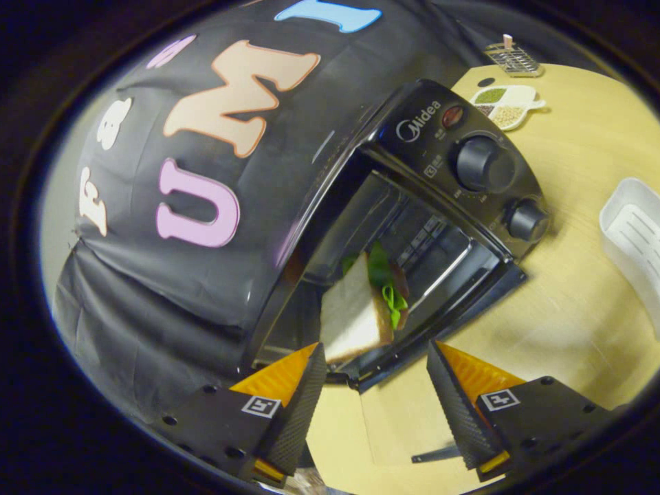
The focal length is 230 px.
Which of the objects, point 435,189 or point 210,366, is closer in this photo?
point 435,189

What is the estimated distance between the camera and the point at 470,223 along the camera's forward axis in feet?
0.41

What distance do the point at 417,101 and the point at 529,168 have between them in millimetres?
92

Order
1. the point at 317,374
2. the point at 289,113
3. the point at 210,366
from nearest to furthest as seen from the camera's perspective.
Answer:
the point at 317,374, the point at 289,113, the point at 210,366

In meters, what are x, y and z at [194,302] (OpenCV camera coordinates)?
(-0.598, 0.254, 0.815)

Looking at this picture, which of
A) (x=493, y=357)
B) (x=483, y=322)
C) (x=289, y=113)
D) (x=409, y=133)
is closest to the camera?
(x=409, y=133)

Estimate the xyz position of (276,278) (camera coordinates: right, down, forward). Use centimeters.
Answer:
(-3.6, 2.3, 14.6)

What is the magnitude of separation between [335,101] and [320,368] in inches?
24.36

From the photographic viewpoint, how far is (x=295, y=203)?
643 millimetres

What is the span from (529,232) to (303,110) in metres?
0.58

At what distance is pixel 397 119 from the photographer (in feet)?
0.28

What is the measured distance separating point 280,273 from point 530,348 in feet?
0.72

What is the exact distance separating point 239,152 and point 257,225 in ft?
0.85

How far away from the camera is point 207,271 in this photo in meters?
0.75

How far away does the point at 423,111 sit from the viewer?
0.08 meters

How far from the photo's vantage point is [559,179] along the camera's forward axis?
0.14m

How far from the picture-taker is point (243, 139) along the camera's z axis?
1.660ft

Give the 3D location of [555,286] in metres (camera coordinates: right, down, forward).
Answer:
(0.193, 0.038, 0.119)

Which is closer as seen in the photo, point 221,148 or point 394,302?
point 394,302

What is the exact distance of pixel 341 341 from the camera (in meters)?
0.20

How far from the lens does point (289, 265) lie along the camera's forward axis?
13.9 centimetres

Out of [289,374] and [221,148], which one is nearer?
[289,374]

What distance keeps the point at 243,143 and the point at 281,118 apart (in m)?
0.12
